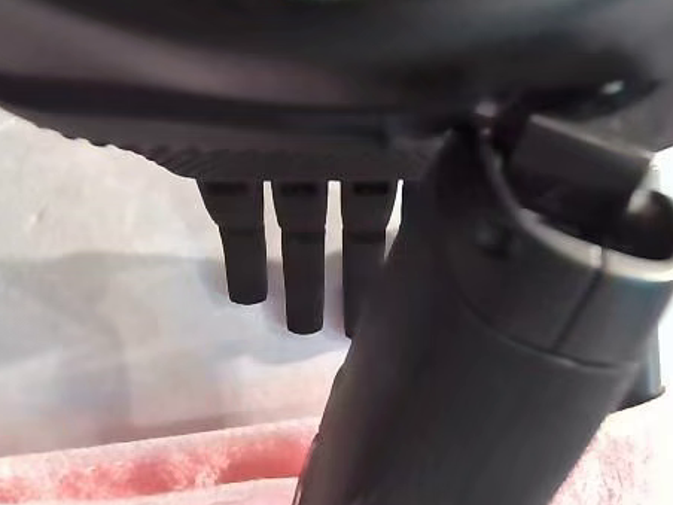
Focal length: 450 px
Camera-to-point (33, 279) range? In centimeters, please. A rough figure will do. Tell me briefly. Point (33, 279) lies at roughly 18 cm from the camera.
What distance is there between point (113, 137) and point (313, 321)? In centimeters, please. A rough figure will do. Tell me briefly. The estimated distance from point (313, 321) to point (113, 137) is 12 cm.
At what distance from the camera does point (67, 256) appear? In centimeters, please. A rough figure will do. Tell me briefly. The camera sees point (67, 256) at a depth of 18 cm.
